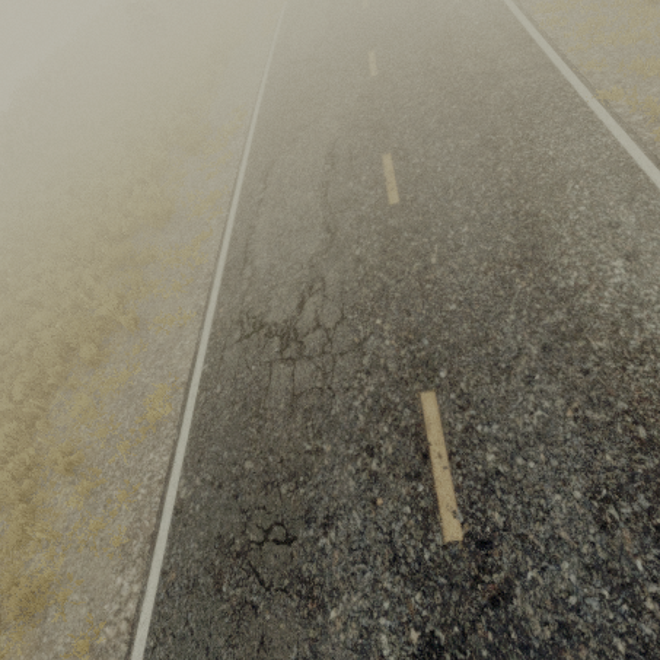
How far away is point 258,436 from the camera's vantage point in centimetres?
636

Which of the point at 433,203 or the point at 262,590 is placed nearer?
the point at 262,590

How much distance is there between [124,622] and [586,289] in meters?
7.08

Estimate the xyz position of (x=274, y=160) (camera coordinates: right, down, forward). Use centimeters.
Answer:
(-143, -419, 1152)

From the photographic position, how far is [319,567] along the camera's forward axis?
16.4 ft

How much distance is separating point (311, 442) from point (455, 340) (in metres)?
2.31

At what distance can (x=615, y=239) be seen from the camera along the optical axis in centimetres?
666

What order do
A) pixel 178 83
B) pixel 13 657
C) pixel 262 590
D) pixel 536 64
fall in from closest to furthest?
1. pixel 262 590
2. pixel 13 657
3. pixel 536 64
4. pixel 178 83

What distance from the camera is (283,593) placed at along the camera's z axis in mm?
4938

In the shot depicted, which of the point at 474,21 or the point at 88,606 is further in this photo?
the point at 474,21

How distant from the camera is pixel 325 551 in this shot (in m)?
5.08

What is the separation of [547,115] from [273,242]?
550 centimetres

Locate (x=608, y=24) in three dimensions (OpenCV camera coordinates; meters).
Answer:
(5.83, -6.50, 10.65)

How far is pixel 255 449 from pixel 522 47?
10.6 metres

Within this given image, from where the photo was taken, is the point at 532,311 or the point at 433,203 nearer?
the point at 532,311

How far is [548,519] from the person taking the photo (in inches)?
184

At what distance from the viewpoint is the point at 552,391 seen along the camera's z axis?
549 centimetres

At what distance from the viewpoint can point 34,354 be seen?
31.7 feet

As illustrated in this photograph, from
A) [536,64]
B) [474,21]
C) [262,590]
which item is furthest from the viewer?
[474,21]

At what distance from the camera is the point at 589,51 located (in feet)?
33.6

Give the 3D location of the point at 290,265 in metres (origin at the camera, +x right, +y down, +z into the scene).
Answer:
(-0.76, -1.18, 8.55)

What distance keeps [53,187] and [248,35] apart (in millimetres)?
10990

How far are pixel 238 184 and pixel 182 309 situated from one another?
404 cm
